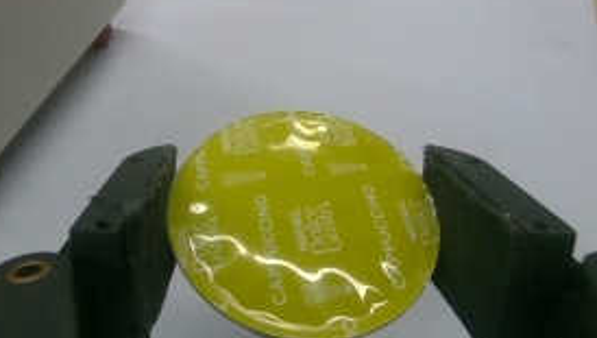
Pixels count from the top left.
(1) Work out how far pixel (16,271) is from the camera's viewpoint.
A) 6 centimeters
B) 16 centimeters
C) 10 centimeters
D) 24 centimeters
Solution: A
(2) Please determine how far apart pixel (486,158) and the yellow-green capsule @ (301,221) are.
A) 15 centimeters
B) 22 centimeters
C) 49 centimeters
D) 33 centimeters
Solution: A
(3) From this vantage point, how far off is the yellow-green capsule @ (301,221)?
A) 5 centimeters
B) 9 centimeters
Solution: B
